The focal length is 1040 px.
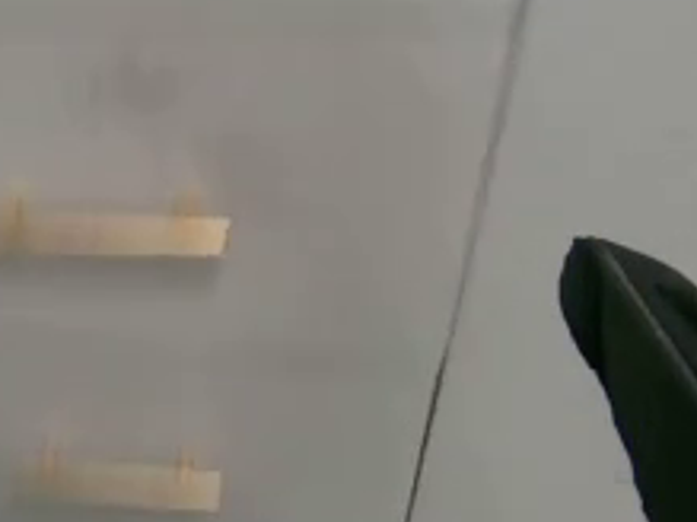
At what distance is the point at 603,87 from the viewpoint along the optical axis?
55.1cm

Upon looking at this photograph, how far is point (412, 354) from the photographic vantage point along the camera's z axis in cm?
67.5

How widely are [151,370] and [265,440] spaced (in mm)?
102

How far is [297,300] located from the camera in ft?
2.096

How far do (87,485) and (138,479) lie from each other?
0.042 meters

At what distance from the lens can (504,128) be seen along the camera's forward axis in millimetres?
562

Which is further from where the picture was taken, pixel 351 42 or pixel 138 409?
pixel 138 409

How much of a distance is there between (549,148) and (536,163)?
1.1 cm

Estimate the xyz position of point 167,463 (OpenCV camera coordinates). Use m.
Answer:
(-0.131, 0.147, 0.743)

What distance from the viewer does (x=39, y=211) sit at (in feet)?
1.909

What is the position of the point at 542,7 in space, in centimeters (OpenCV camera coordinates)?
(8.5, -11.7, 51.8)

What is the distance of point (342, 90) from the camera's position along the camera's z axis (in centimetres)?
54.1

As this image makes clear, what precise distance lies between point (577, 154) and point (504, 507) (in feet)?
1.037

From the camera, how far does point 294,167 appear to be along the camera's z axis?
1.875 feet

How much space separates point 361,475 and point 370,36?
35.4 cm

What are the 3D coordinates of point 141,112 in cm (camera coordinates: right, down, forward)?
(-10.9, -7.8, 54.1)

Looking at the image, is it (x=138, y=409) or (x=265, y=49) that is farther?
(x=138, y=409)

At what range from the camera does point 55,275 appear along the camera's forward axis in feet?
2.022

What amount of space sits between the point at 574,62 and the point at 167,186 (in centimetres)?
21.4

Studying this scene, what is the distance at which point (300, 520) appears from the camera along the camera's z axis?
2.623ft
